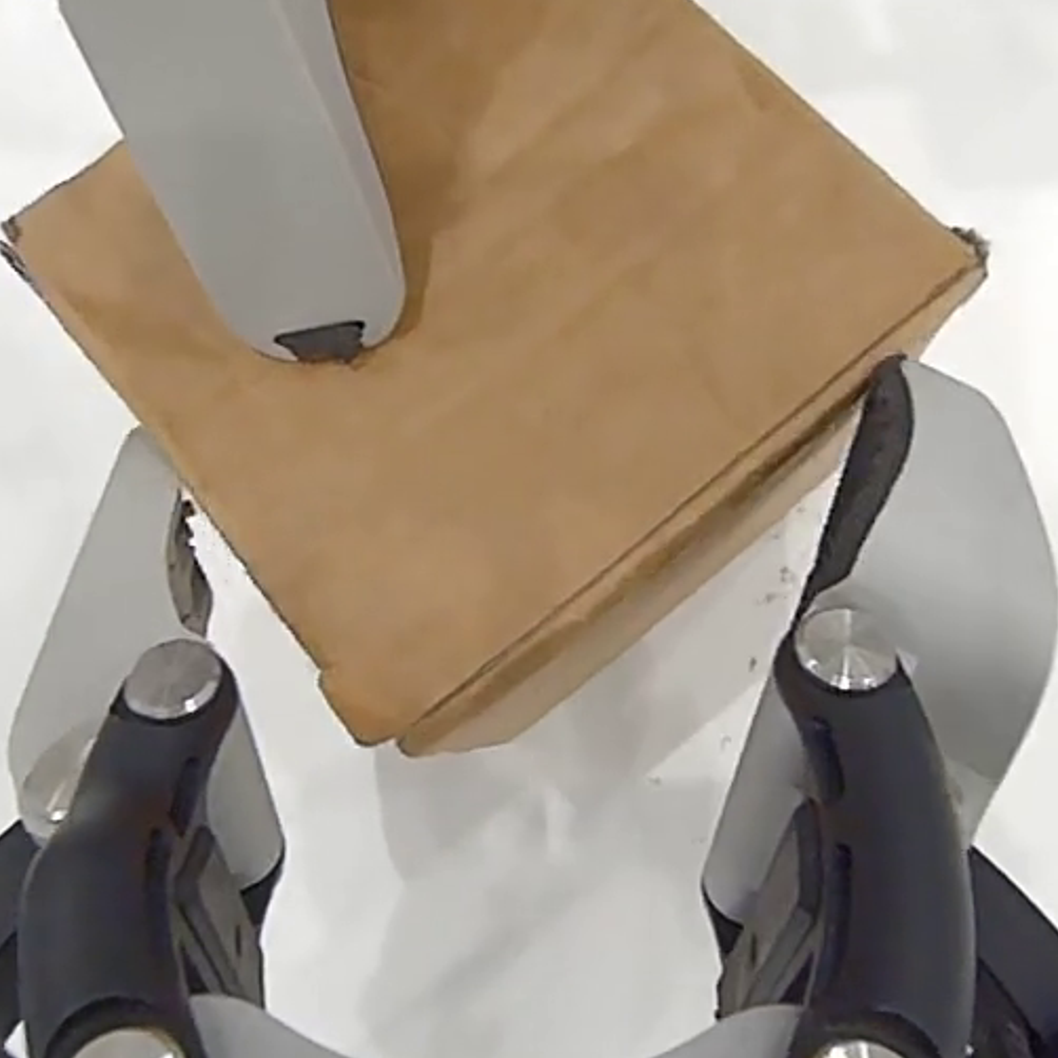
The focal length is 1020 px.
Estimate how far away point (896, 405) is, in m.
0.10
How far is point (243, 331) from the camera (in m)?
0.12
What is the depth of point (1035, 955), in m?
0.08
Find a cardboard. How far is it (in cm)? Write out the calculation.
Position in the image: (658, 279)
Endpoints: (213, 518), (775, 77)
Apparent size = √((775 − 213)² + (518 − 77)²) = 714 px
Actual size ≈ 8.1 cm
Distance = focal length × actual size / apparent size = 1020 × 8.1 / 714 = 11.6 cm
